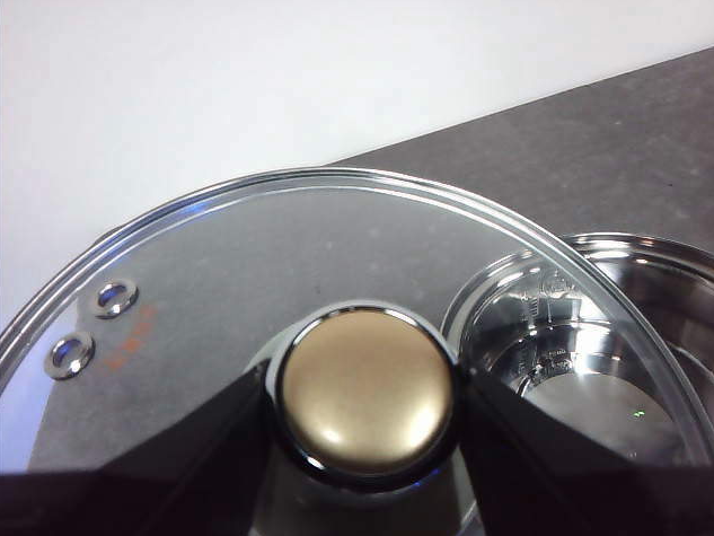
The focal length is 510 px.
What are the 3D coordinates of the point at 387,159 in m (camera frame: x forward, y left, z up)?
(0.842, -0.050, 0.179)

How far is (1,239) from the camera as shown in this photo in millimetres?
825

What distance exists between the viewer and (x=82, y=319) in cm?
18.2

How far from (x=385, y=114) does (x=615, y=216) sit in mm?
380

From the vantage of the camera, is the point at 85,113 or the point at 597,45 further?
the point at 597,45

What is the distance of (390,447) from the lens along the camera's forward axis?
100 millimetres

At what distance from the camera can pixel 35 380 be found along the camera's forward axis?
17.2 centimetres

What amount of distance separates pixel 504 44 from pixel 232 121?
0.43 m

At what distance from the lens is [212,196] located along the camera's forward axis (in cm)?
20.6

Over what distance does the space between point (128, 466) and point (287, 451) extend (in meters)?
0.03

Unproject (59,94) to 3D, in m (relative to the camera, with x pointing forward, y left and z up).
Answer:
(0.710, 0.407, 0.238)

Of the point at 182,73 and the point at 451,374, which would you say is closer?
the point at 451,374

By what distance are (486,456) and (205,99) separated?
751 millimetres

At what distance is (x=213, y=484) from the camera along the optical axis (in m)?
0.09

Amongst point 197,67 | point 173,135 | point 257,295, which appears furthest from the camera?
point 173,135

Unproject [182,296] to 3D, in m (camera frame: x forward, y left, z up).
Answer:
(0.187, 0.063, -0.010)

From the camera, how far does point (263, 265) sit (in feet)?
0.64

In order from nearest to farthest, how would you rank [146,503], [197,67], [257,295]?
[146,503]
[257,295]
[197,67]

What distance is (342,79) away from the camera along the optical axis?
0.77m

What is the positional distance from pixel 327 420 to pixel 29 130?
2.653ft

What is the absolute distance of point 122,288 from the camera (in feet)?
0.62

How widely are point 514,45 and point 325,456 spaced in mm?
829

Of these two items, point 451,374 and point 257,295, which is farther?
point 257,295
